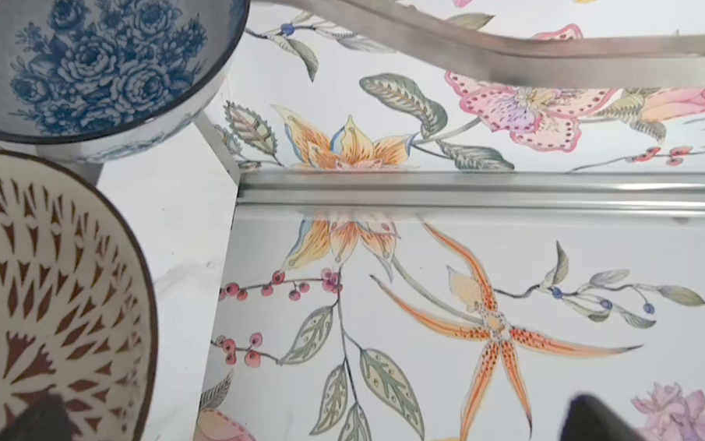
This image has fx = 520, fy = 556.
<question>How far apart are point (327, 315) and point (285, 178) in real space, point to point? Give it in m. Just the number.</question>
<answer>0.155</answer>
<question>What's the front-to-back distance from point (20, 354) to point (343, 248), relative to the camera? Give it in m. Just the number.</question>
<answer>0.446</answer>
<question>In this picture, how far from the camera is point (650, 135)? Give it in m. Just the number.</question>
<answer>0.513</answer>
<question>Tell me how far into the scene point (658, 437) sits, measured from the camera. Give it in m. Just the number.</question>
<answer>0.515</answer>
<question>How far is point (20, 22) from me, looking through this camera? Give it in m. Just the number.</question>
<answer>0.198</answer>
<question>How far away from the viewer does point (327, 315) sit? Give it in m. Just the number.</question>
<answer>0.588</answer>
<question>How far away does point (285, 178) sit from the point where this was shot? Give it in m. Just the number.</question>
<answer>0.619</answer>
